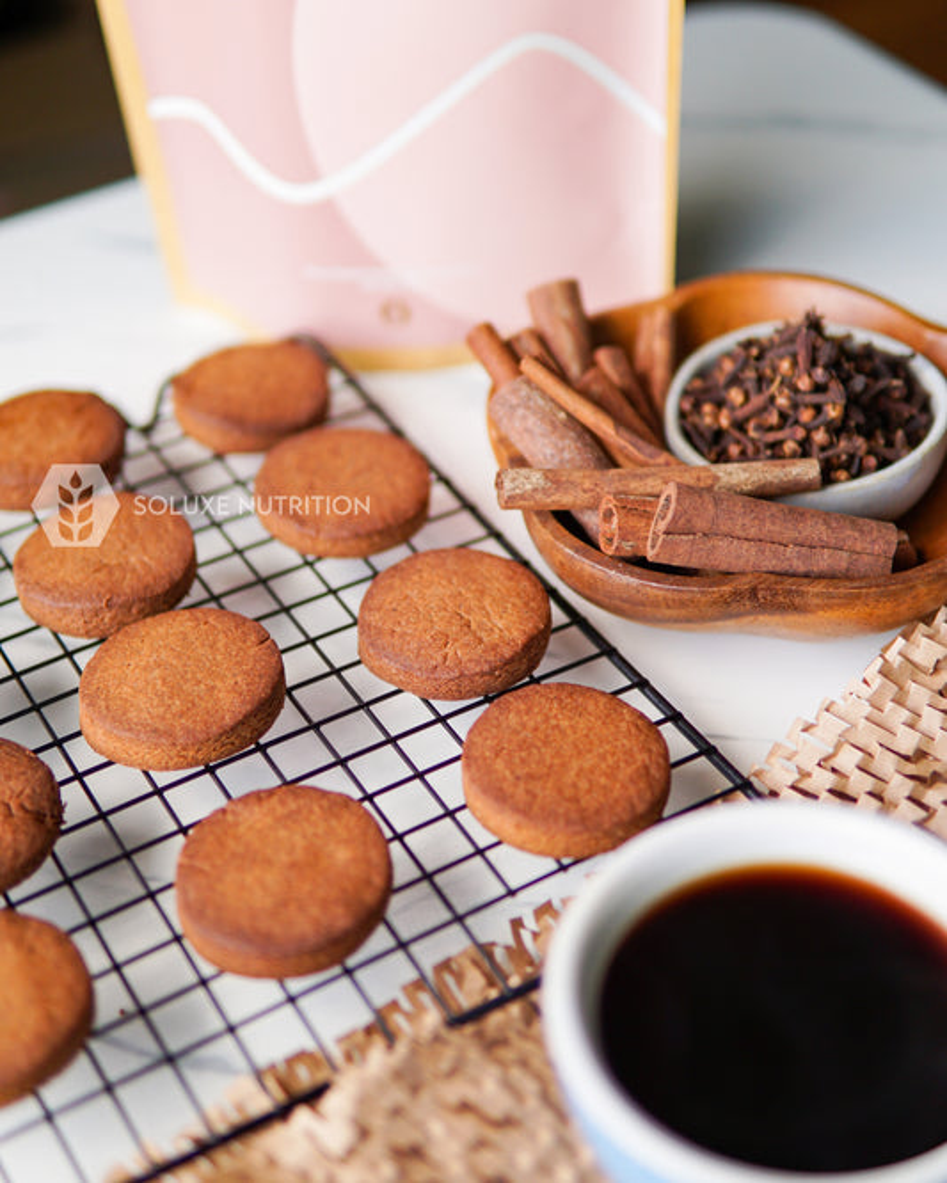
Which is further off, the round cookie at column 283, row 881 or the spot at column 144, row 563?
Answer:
the spot at column 144, row 563
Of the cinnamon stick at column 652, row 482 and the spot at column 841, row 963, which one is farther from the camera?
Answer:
the cinnamon stick at column 652, row 482
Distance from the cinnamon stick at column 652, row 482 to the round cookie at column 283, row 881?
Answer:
15.0 centimetres
